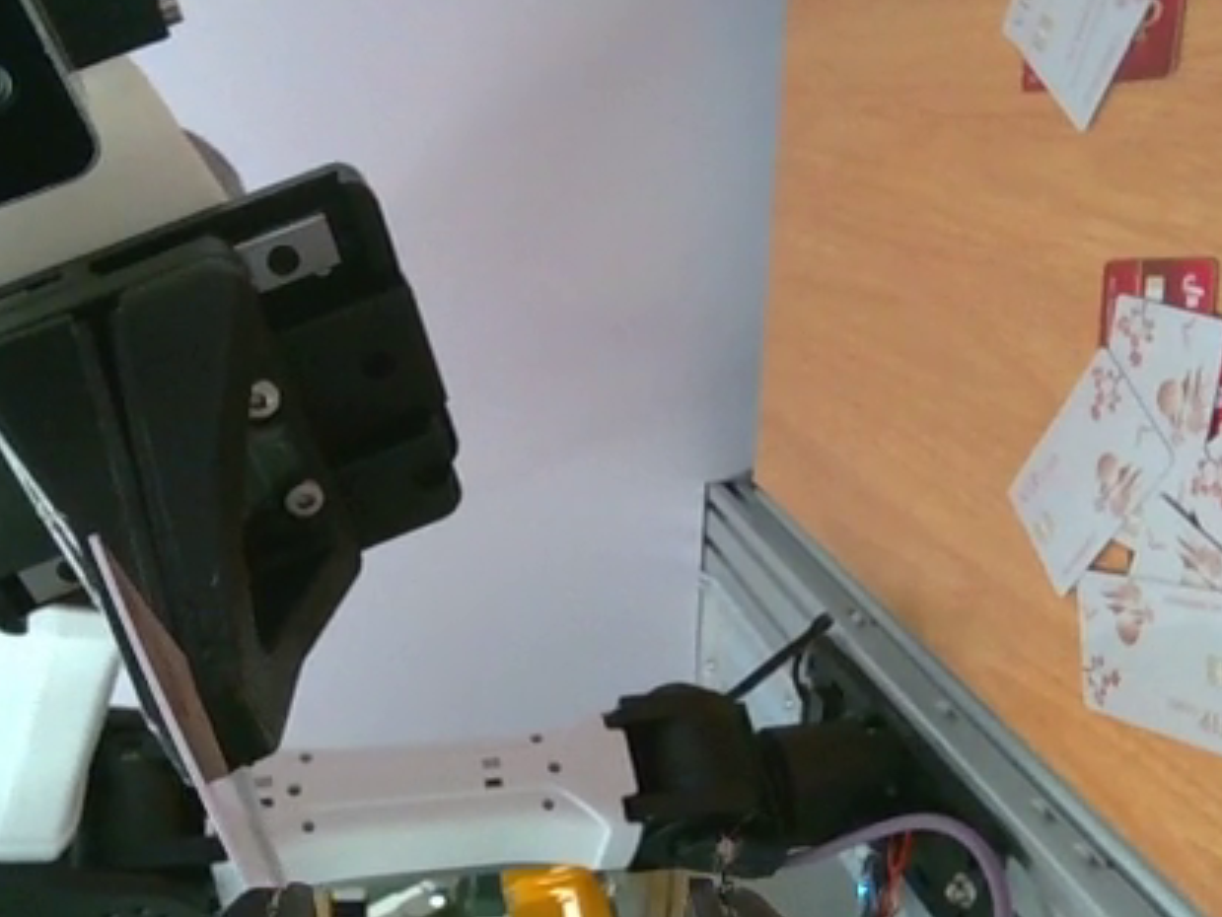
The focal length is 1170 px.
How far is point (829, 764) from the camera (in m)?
0.571
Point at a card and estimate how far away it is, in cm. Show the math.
Location: (1164, 643)
Endpoints: (1162, 584), (1162, 732)
Size in the image = 732 - 584 = 148 px
Actual size ≈ 5.2 cm
Distance = focal length × actual size / size in the image = 1170 × 5.2 / 148 = 41.1 cm
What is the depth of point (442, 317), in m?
0.789
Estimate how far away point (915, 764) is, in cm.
56.6
